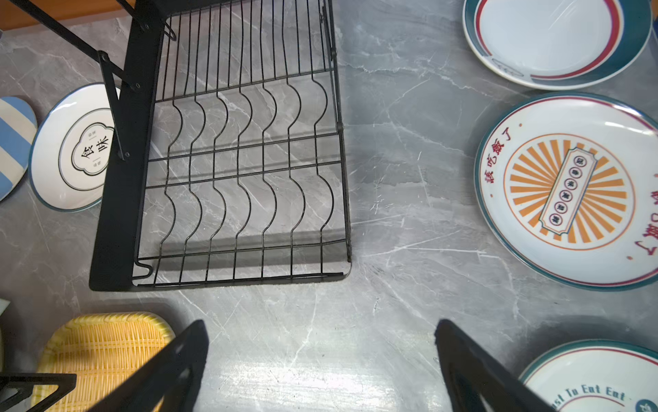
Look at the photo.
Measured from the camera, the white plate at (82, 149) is 15.1 inches away.
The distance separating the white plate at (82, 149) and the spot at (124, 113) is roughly 6.4 inches.
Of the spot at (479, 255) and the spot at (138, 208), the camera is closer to the spot at (479, 255).
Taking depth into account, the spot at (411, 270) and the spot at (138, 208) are 14.5 inches apart.
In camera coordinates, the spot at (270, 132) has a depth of 13.2 inches.
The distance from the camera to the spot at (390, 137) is 12.2 inches.
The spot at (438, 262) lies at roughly 10.7 inches from the camera.
